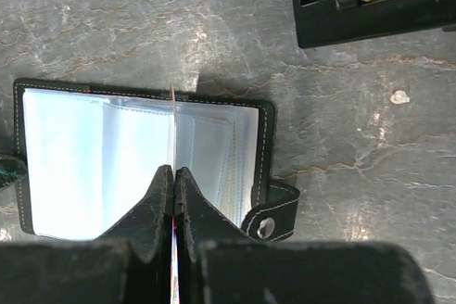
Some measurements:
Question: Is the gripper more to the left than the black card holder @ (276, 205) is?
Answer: Yep.

